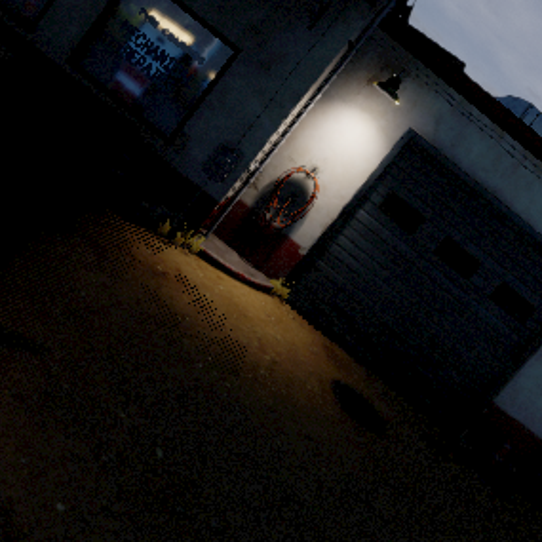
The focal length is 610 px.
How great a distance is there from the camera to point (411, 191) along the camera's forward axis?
883 centimetres

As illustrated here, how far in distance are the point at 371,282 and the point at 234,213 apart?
2.31 m

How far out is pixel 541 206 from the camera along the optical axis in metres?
8.49

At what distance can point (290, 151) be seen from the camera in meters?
8.74

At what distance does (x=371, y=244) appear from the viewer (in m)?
9.09

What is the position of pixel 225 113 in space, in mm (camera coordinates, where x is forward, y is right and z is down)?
(7840, -581, -2100)

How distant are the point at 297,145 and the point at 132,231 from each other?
269cm

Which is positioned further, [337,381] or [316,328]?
[316,328]

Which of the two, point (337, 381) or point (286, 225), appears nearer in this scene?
point (337, 381)

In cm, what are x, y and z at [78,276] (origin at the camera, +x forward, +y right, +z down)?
(586, -176, 1)

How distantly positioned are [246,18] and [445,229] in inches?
164

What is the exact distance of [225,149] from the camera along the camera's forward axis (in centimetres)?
783

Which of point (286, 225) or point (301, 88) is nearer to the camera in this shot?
point (301, 88)

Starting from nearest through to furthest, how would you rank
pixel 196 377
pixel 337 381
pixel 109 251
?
1. pixel 196 377
2. pixel 109 251
3. pixel 337 381

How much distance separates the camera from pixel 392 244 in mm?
9055

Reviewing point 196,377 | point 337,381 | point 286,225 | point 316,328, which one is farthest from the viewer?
point 316,328

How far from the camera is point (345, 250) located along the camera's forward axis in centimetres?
916

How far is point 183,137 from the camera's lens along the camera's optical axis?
799 centimetres

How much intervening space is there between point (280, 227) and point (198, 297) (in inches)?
85.2

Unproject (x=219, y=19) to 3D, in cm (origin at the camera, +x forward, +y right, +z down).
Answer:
(756, -65, -326)

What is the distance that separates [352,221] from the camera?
29.7 feet

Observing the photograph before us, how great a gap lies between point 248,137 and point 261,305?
2.30 metres

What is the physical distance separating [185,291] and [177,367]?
163 centimetres
